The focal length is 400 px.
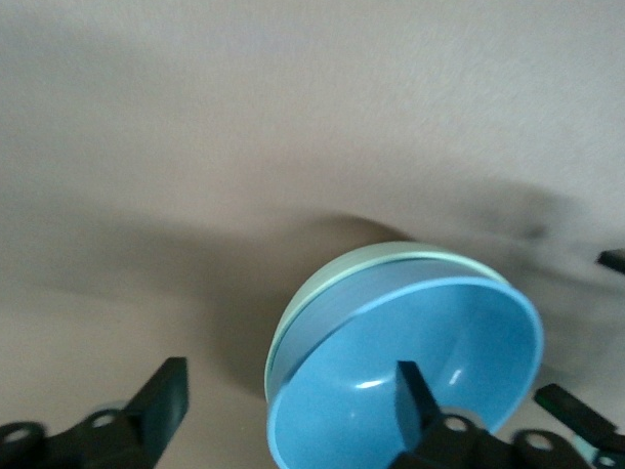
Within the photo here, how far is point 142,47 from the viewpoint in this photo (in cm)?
18.0

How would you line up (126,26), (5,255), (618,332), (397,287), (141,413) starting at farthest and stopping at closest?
(618,332), (5,255), (126,26), (397,287), (141,413)

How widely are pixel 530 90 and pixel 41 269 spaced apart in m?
0.275

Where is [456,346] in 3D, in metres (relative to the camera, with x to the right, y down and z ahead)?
(0.081, 0.063, 0.222)

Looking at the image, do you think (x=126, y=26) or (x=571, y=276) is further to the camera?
(x=571, y=276)

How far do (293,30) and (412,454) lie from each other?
17.5cm

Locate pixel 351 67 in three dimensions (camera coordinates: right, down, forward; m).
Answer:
(0.019, -0.081, 0.191)

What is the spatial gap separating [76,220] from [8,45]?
0.270ft

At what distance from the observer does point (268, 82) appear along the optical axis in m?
0.190

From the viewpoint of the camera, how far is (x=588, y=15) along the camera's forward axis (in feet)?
0.636

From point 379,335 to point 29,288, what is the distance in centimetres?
19.6

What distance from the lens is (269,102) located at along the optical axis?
0.194m

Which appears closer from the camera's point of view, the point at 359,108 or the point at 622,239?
the point at 359,108

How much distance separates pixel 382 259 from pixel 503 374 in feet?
0.306

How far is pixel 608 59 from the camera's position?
7.97 inches

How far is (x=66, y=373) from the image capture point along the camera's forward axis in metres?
0.237

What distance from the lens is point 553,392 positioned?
225 mm

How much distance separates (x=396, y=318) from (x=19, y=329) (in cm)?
21.3

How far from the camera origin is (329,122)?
200 mm

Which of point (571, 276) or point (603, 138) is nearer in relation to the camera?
point (603, 138)

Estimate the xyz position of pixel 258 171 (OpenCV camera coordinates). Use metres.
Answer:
(-0.028, -0.032, 0.205)

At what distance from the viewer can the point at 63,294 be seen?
218mm

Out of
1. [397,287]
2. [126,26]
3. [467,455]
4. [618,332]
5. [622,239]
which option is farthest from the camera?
[618,332]
